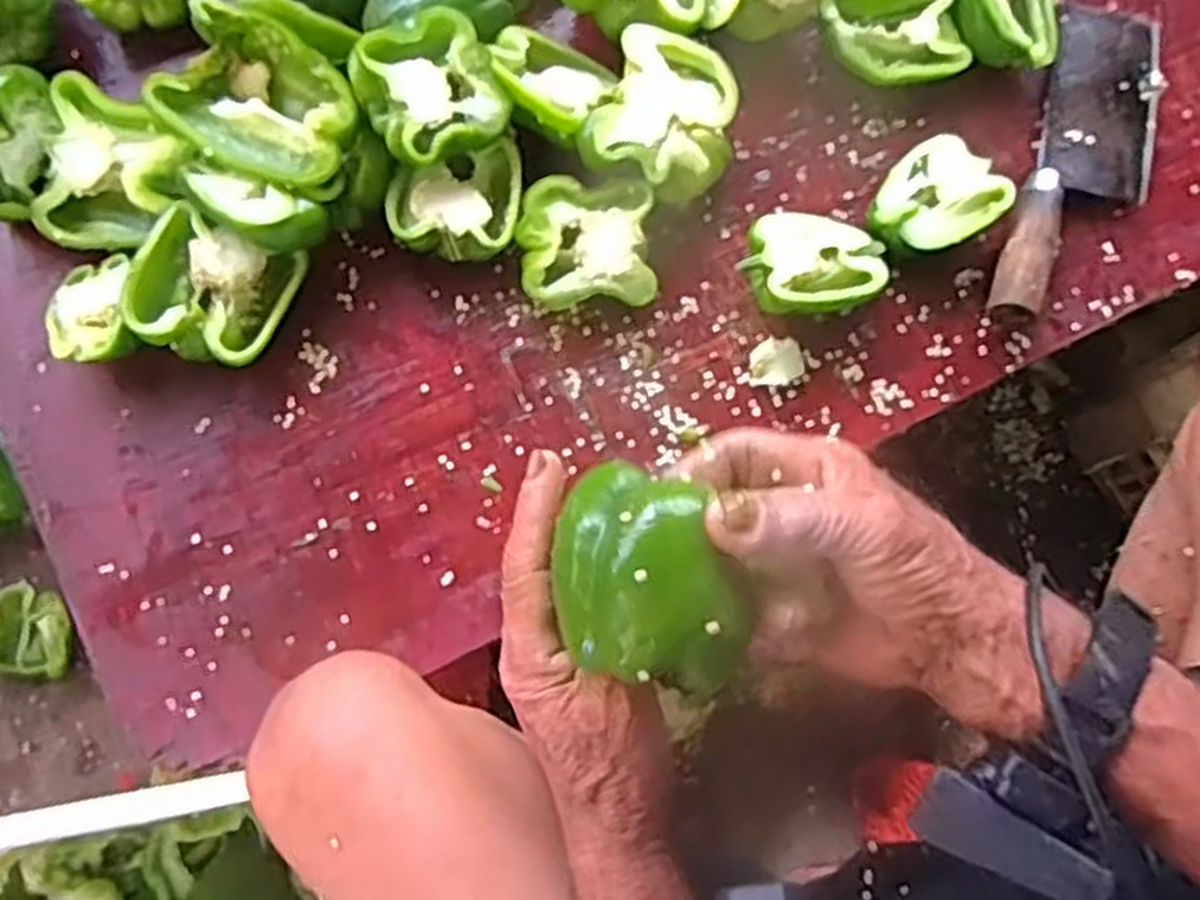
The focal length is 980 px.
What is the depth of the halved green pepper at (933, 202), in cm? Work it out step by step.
Edge pixels: (891, 249), (983, 158)
Actual span ~ 7.6 cm
Apparent span = sqrt((983 - 891)**2 + (249 - 158)**2) = 129 px
Distance = focal length * actual span / apparent span = 980 * 7.6 / 129 = 57.7 cm
